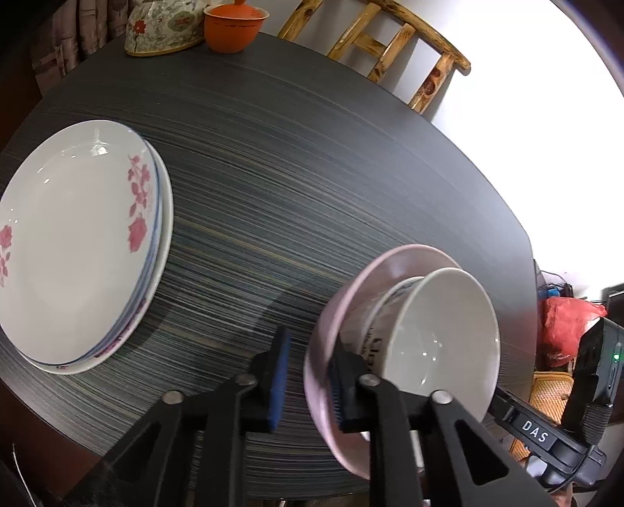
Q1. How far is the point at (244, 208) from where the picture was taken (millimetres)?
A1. About 172mm.

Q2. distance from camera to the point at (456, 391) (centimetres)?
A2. About 12.9cm.

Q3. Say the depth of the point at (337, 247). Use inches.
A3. About 7.7in.

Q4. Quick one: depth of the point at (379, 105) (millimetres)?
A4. About 293mm.

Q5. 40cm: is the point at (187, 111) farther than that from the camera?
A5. No.

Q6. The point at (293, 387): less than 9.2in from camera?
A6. Yes.

